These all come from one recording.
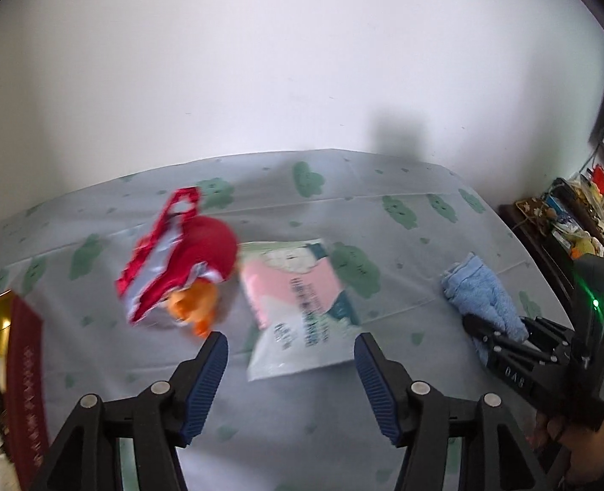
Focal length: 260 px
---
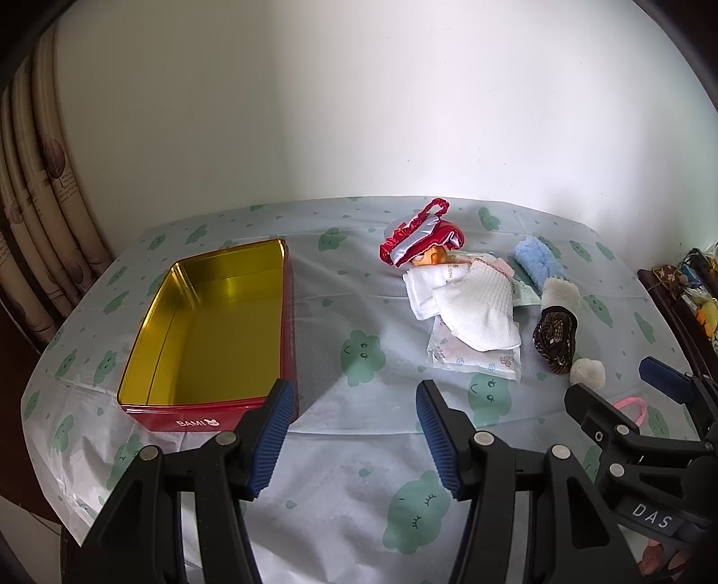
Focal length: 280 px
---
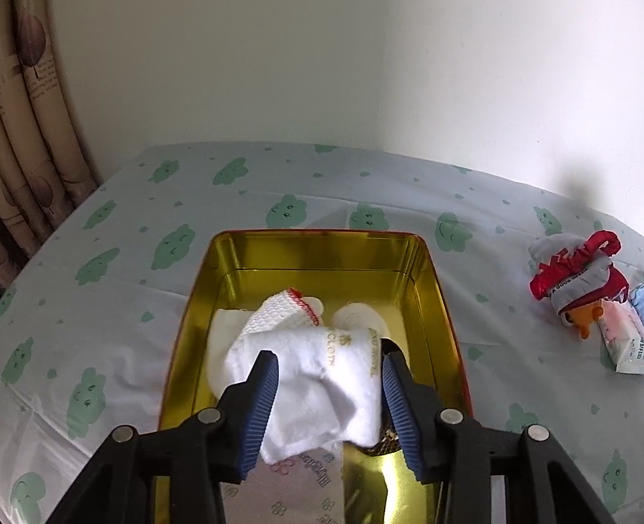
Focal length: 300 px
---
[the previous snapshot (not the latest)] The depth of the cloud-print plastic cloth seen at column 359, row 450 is 8.0 in.
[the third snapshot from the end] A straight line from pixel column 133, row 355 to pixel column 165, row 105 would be 12.1 in long.
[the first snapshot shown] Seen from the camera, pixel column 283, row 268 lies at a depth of 8.3 in.
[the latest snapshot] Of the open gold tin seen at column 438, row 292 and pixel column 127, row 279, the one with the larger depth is pixel column 127, row 279.
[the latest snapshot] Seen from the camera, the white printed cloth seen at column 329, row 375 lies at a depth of 6.0 in.
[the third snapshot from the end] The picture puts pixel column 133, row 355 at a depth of 6.4 in.
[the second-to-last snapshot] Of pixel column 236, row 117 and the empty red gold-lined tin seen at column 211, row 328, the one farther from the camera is pixel column 236, row 117.
